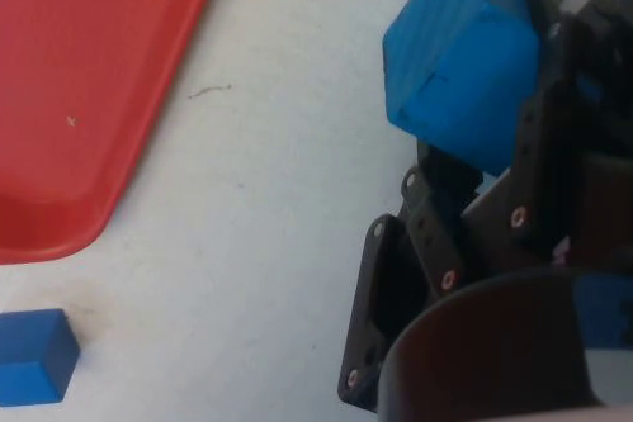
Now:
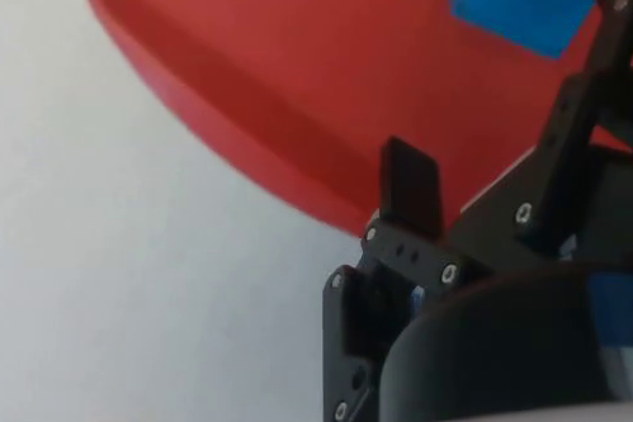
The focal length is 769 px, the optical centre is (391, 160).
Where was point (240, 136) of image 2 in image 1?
out of view
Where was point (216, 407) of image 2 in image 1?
out of view
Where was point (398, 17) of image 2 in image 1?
out of view
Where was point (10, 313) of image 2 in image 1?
out of view
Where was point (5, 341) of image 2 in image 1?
out of view
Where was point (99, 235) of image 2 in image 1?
out of view
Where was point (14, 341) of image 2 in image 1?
out of view
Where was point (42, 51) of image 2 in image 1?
out of view
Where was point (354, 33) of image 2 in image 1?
out of view
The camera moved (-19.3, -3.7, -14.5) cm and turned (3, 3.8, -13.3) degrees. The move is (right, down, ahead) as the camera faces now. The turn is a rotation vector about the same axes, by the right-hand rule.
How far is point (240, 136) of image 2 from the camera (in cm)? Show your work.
In image 1: out of view, so can't triangulate
Depth ≈ 36.6 cm
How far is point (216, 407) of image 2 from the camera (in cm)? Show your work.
In image 1: out of view, so can't triangulate
Depth ≈ 53.4 cm
